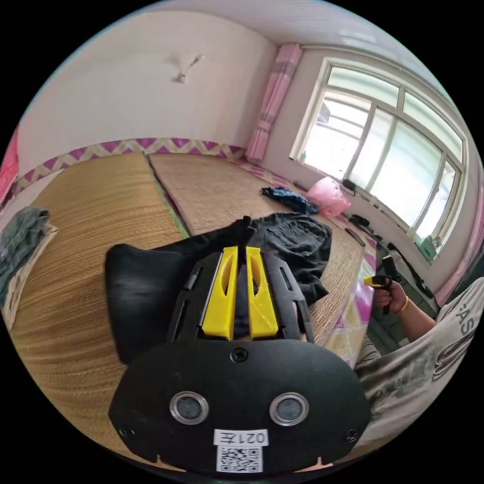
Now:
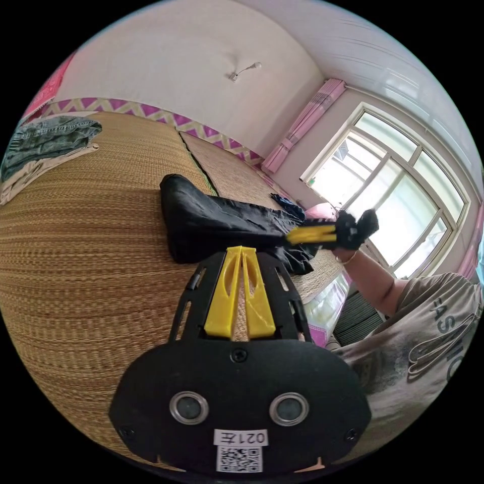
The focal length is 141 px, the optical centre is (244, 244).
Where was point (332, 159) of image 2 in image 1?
[317, 125]
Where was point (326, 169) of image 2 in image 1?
[314, 137]
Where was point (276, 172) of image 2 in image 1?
[262, 158]
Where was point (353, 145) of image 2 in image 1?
[333, 105]
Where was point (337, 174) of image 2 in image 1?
[327, 140]
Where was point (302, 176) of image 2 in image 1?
[291, 155]
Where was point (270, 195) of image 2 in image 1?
[261, 191]
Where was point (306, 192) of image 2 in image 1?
[301, 170]
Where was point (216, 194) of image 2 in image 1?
[186, 234]
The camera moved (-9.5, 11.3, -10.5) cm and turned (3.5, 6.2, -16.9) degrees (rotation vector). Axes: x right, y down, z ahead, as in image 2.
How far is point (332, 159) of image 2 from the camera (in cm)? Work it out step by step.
Same point in image 1: (317, 125)
Lens distortion: too large to triangulate
Estimated depth ~ 159.7 cm
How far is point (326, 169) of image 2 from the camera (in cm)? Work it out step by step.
Same point in image 1: (314, 137)
Lens distortion: too large to triangulate
Estimated depth ~ 166.5 cm
